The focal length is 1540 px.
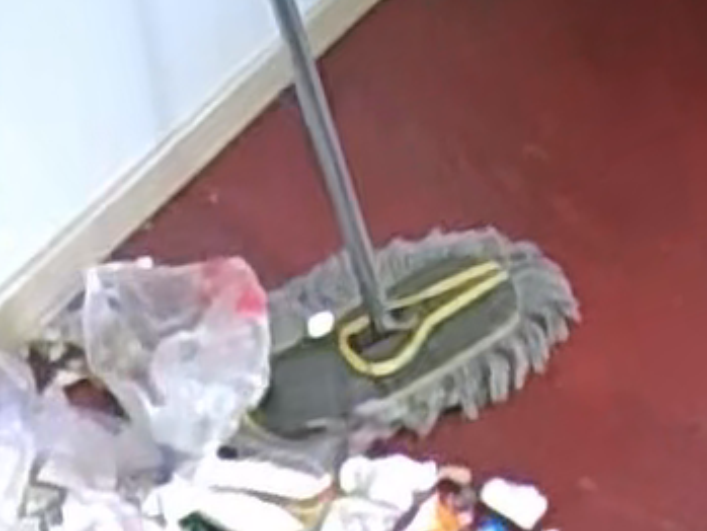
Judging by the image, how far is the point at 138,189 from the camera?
189.1 centimetres

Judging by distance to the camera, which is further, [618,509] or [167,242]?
[167,242]

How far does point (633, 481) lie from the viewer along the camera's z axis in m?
1.65

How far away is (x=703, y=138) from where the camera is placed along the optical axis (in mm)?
2098

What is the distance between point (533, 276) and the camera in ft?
6.01

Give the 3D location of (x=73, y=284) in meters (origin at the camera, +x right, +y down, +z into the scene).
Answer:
(-0.325, 0.022, 1.802)

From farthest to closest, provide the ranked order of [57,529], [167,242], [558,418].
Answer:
[167,242]
[558,418]
[57,529]

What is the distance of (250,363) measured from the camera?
164.4 centimetres

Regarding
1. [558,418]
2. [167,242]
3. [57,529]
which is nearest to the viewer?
[57,529]

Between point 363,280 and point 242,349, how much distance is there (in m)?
0.23

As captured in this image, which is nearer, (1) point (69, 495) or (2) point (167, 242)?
(1) point (69, 495)

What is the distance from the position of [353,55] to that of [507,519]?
27.86 inches

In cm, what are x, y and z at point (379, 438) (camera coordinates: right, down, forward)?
(2.8, 18.5, 165.5)

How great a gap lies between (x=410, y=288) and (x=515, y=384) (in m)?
0.17

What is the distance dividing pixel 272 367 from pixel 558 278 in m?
0.37

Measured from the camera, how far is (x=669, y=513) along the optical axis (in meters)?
1.63

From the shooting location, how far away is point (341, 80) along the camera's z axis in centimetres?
197.0

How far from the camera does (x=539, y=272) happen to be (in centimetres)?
183.8

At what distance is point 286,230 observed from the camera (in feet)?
6.23

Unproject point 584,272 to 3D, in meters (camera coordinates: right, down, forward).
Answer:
(0.283, 0.009, 1.876)

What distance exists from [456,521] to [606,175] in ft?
1.93

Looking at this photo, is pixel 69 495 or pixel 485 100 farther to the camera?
pixel 485 100
